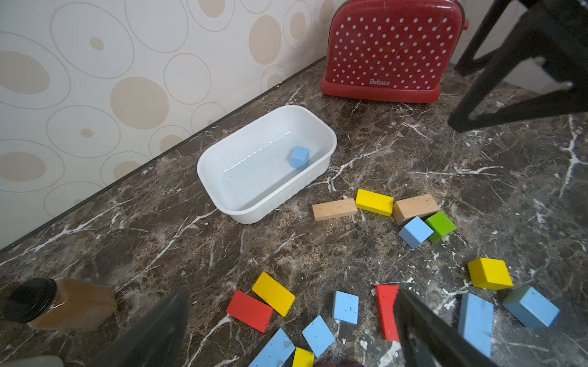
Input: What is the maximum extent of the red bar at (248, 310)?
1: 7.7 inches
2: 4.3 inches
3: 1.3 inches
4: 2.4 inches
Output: 4
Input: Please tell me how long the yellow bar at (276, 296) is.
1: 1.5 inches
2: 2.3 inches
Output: 2
